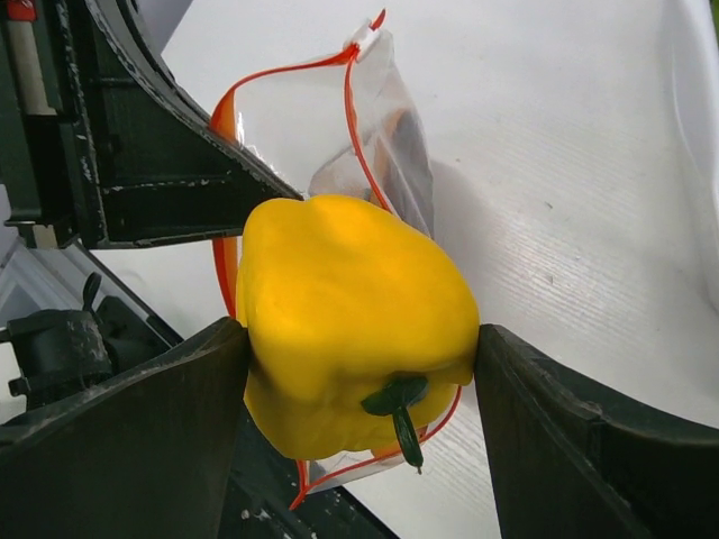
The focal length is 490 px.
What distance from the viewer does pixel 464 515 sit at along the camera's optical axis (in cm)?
38.9

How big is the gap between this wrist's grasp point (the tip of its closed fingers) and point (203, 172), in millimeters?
98

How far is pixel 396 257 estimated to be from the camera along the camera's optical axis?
0.442ft

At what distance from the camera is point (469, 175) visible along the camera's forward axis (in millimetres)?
433

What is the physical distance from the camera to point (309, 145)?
0.205m

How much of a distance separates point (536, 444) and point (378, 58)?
0.570ft

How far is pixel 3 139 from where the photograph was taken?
16.1 cm

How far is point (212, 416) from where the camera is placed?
4.17 inches

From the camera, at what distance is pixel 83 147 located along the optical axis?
17.4 centimetres

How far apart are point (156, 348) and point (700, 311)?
499 millimetres

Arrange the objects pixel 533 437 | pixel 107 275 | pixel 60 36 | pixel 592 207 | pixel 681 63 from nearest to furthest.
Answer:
pixel 533 437 → pixel 60 36 → pixel 681 63 → pixel 592 207 → pixel 107 275

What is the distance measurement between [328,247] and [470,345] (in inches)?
1.86

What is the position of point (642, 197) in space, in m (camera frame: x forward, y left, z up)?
(0.375, -0.223, 0.057)

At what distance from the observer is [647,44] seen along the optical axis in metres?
0.391

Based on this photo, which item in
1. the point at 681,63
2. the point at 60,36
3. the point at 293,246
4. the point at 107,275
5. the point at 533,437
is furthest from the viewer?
the point at 107,275

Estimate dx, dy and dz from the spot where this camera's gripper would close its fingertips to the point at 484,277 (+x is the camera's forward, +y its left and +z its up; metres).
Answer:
(0.264, -0.107, 0.010)

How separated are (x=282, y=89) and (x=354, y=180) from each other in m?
0.047

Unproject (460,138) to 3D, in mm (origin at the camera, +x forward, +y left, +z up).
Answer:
(441, -92, 120)

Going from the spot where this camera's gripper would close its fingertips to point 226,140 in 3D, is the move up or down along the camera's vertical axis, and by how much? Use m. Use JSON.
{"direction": "up", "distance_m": 0.070}

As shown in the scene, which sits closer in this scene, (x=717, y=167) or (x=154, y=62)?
(x=154, y=62)

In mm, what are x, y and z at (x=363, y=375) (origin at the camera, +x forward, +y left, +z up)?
(125, -1, -27)

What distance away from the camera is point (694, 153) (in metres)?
0.254

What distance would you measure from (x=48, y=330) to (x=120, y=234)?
0.282 metres

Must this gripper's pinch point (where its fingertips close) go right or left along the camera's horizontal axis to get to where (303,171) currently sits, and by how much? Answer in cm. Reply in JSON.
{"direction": "left", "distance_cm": 2.4}

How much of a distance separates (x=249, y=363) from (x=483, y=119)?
1.211ft

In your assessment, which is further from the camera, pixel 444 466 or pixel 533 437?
pixel 444 466

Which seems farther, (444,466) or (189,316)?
(189,316)
